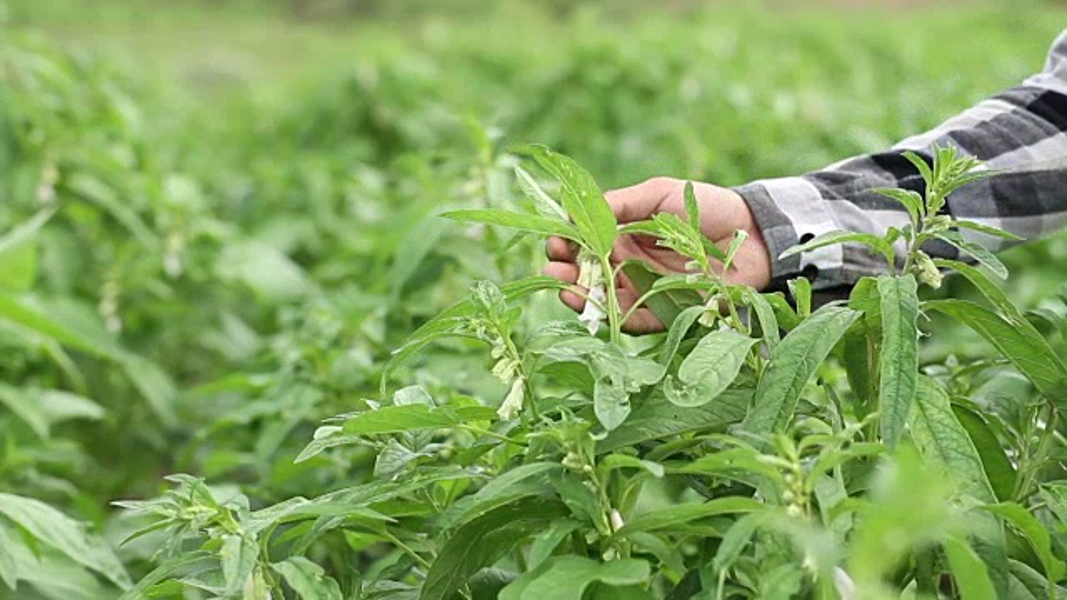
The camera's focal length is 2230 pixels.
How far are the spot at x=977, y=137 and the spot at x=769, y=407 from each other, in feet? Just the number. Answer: 2
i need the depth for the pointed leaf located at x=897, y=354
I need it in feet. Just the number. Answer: 5
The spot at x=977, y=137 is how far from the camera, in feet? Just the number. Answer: 7
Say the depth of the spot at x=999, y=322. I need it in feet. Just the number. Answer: 6
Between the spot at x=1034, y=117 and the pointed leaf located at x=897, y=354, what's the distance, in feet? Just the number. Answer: 2
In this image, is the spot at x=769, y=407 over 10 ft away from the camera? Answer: No
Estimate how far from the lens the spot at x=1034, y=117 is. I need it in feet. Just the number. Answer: 7
